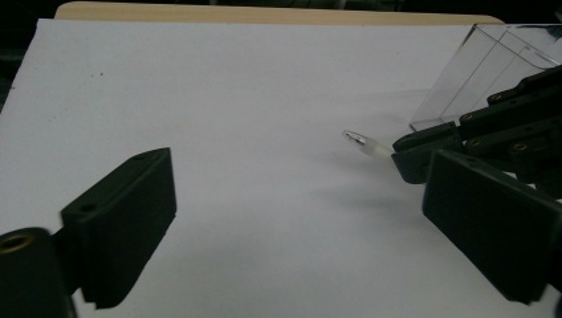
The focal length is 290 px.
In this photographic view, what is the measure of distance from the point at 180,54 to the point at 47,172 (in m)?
0.170

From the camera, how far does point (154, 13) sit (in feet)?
1.239

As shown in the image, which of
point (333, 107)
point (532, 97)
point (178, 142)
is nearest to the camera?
point (532, 97)

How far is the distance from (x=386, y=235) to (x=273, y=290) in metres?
0.089

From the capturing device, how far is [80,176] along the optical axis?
189 mm

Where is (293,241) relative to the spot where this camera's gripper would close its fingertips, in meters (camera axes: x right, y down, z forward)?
(-0.002, 0.047, 0.074)

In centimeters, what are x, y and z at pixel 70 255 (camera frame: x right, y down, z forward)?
(-4.5, 2.1, 6.1)

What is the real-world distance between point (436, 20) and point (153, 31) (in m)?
0.499

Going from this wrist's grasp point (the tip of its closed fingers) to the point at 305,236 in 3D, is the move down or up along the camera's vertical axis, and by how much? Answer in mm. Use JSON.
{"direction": "down", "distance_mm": 45}

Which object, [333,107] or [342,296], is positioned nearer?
[342,296]

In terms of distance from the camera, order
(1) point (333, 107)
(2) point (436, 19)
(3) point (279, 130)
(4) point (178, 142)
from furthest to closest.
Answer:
(2) point (436, 19) > (1) point (333, 107) > (3) point (279, 130) > (4) point (178, 142)

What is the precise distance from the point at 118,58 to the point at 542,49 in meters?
0.399

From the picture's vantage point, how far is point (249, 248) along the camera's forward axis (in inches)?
7.03

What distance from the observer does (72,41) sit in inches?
11.08

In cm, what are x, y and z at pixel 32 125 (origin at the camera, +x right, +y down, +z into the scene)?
(-18.2, -2.5, 20.9)

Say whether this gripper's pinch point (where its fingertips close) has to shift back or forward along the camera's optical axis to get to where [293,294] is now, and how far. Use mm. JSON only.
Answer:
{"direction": "forward", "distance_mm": 52}

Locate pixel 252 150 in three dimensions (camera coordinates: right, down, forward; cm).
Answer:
(-2.2, -0.7, 23.1)

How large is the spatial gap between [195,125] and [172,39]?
5.47 inches

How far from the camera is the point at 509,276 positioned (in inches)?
2.74

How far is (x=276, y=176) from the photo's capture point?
0.218 m

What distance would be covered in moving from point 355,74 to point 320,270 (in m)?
0.236

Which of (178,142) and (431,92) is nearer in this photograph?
(178,142)

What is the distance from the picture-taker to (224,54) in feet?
1.025

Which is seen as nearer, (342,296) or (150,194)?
(150,194)

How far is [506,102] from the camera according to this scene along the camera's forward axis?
17.7 centimetres

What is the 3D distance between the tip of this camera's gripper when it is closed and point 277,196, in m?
0.097

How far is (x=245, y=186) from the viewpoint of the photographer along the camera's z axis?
20.8 centimetres
